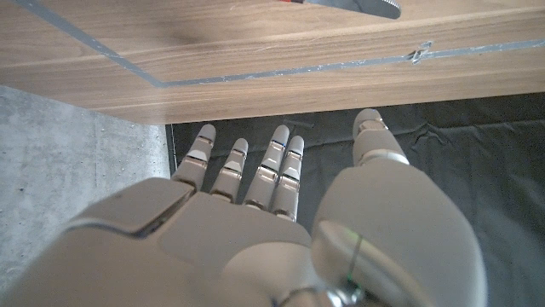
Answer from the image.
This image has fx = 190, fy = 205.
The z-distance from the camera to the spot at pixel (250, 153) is 592 mm.
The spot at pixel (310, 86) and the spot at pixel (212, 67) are 189 mm apart.
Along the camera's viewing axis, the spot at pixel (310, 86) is 378 mm out.
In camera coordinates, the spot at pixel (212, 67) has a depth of 286 mm.
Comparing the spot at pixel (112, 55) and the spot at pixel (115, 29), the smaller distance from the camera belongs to the spot at pixel (115, 29).
